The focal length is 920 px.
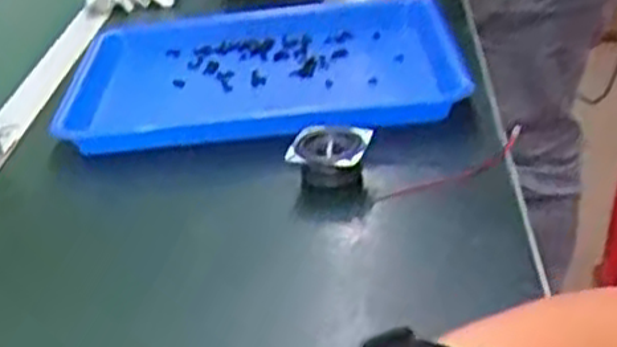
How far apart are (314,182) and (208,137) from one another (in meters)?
0.100

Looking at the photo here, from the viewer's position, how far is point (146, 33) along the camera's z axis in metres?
0.903

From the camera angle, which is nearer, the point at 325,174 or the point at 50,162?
the point at 325,174

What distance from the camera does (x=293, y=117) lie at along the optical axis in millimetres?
692

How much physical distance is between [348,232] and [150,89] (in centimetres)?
28.6

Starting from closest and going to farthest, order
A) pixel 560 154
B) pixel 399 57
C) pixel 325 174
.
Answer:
pixel 325 174 < pixel 399 57 < pixel 560 154

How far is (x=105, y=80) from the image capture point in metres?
0.826

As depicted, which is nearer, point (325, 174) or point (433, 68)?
point (325, 174)

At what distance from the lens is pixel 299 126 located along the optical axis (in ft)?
2.245

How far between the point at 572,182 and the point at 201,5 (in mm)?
641

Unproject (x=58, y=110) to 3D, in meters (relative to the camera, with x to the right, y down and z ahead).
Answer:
(-0.210, -0.053, 0.760)

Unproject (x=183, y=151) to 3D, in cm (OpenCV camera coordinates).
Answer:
(-9.6, -1.7, 69.8)

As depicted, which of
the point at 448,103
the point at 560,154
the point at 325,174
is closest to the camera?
the point at 325,174

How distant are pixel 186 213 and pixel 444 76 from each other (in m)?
0.241

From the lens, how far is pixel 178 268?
0.712m

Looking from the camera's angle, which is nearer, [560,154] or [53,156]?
[53,156]

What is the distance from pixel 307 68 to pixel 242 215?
202 millimetres

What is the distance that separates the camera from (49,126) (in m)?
0.738

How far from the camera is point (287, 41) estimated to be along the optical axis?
34.42 inches

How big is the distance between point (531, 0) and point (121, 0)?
0.541 meters

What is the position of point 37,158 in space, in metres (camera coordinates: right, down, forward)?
(-0.224, -0.013, 0.746)

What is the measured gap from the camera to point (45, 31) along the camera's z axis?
1.833 metres

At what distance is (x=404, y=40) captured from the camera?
838 millimetres
